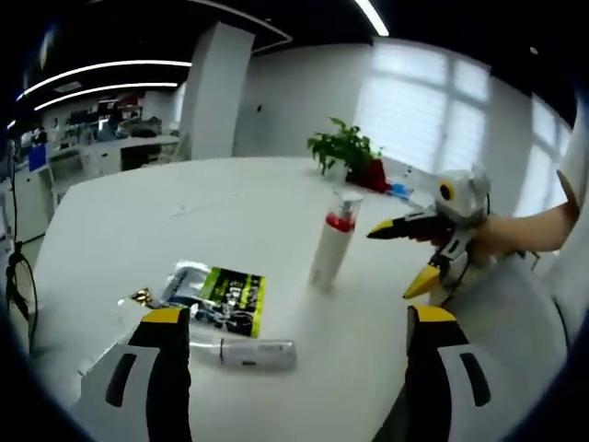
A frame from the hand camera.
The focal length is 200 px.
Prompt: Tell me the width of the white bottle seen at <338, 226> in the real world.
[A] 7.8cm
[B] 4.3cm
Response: [B]

